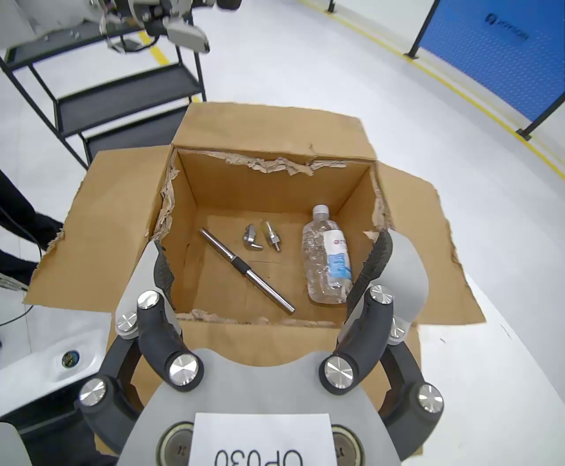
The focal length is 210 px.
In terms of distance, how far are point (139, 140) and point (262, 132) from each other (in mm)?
1243

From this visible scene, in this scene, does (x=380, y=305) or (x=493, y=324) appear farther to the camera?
(x=493, y=324)

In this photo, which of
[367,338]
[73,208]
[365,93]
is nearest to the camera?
[367,338]

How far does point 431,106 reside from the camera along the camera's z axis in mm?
1767

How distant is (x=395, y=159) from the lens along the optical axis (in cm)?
142.6

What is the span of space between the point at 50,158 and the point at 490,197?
2.81m

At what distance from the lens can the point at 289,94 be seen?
1720 mm

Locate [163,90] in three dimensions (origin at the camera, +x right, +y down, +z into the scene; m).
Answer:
(-0.574, -0.757, 1.139)

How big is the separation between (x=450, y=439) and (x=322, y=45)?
2.98m

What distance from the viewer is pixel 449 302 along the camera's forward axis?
251 mm

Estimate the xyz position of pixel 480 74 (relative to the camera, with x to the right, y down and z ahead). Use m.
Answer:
(2.023, -1.464, 1.758)

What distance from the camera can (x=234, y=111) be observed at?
1.125 feet

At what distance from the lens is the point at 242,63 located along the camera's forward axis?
1.89m

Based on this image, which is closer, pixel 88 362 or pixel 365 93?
pixel 88 362

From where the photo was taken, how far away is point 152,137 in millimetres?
1263

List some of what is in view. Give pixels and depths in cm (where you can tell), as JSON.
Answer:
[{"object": "clear plastic bottle", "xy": [328, 259]}, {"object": "slim metal rod", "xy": [246, 268], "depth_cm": 37.2}]

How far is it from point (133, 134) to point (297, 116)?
130.9 cm

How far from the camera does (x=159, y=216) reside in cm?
27.3
